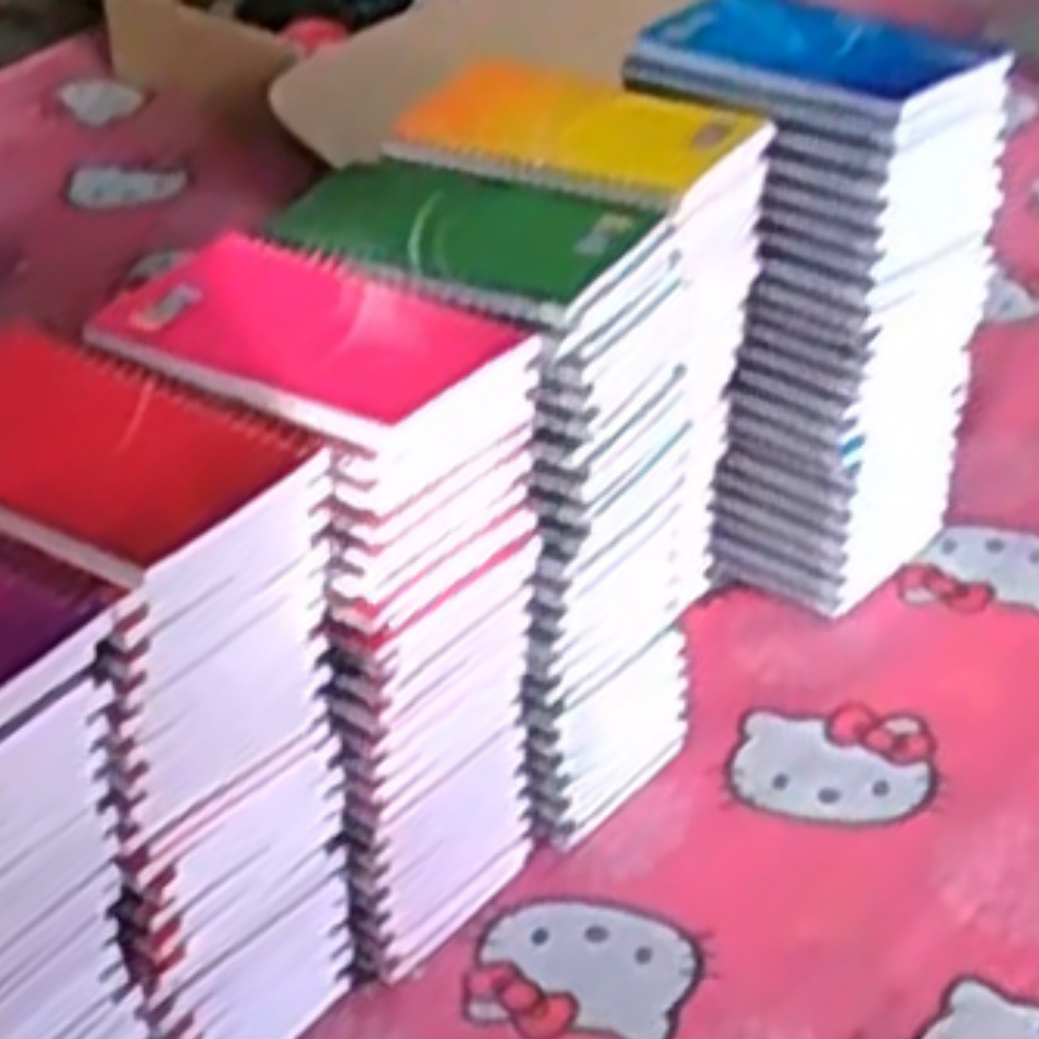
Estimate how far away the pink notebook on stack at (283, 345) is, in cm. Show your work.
Edges: (136, 288), (522, 418)
Physical size ≈ 13.4 cm
Size in the image = √((522 - 136)² + (418 - 288)²) = 407 px
Focal length ≈ 2100 px
Distance from the camera = focal length · physical size / size in the image = 2100 · 13.4 / 407 = 69.1 cm
